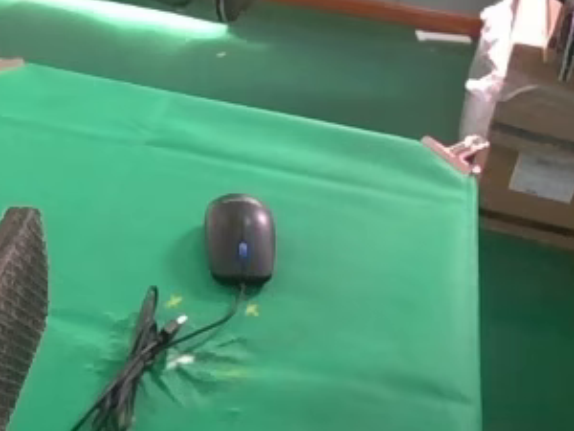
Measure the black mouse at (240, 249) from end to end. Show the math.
Real span ≈ 7.8 cm
Opposite edges: (240, 194), (240, 286)
Span in pixels = 286 − 194 = 92 px
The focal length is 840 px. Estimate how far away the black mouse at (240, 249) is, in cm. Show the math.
Depth = focal length × real span ÷ span in pixels = 840 × 7.8 ÷ 92 = 71.2 cm
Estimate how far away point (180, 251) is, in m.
0.718
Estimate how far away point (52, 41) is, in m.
2.749
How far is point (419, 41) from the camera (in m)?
3.011
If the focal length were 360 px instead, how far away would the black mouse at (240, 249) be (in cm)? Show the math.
Depth = focal length × real span ÷ span in pixels = 360 × 7.8 ÷ 92 = 30.5 cm
